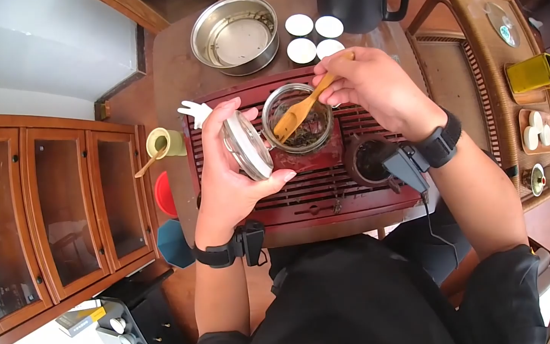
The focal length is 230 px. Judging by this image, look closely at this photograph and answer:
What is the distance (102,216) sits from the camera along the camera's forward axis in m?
0.855

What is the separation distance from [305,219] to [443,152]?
0.264 meters

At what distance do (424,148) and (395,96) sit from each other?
0.061m

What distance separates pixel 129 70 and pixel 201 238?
4.449ft

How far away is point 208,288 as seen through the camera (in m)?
0.293

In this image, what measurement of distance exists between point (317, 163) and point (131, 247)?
125.6 centimetres

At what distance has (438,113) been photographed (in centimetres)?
18.6

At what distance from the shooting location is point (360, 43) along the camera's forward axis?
1.367 feet

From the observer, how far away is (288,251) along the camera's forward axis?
542 mm

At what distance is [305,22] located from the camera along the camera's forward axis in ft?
1.276

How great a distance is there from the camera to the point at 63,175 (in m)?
0.936

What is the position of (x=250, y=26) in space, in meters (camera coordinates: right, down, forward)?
(-0.046, -0.308, 0.420)

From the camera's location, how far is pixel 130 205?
1.151 metres

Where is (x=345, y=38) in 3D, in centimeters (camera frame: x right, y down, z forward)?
(14.9, -27.9, 41.3)

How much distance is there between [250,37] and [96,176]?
936 mm

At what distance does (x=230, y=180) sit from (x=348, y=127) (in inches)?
8.97

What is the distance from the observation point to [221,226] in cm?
27.3

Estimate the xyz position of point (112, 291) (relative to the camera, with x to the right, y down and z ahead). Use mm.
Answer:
(-885, 638, 916)
